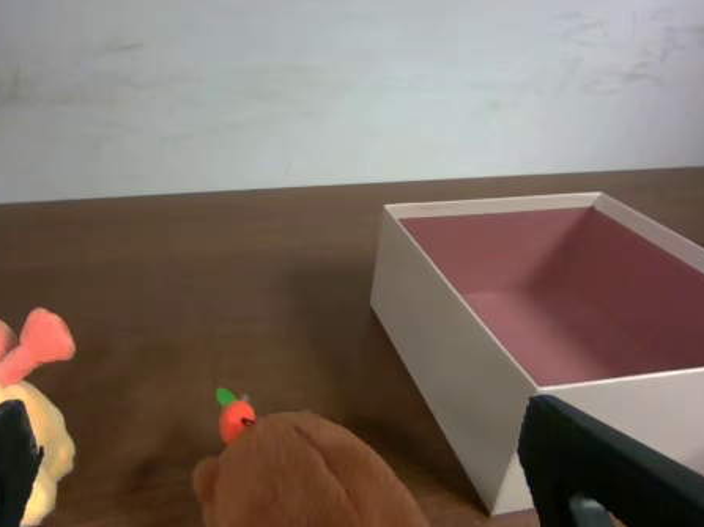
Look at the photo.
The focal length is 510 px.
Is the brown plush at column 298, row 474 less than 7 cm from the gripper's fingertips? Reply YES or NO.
NO
